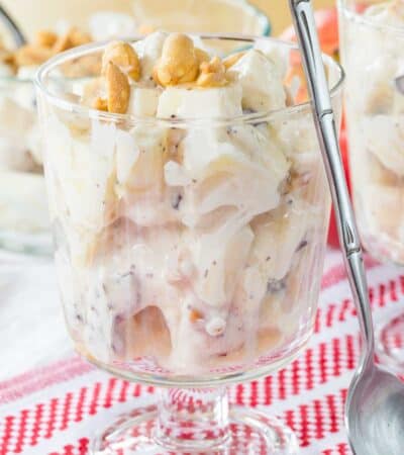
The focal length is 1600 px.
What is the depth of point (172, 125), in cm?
42.4
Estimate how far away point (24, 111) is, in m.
0.625
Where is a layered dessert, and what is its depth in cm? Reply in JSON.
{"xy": [187, 208], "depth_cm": 43.2}
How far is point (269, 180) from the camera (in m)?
0.435
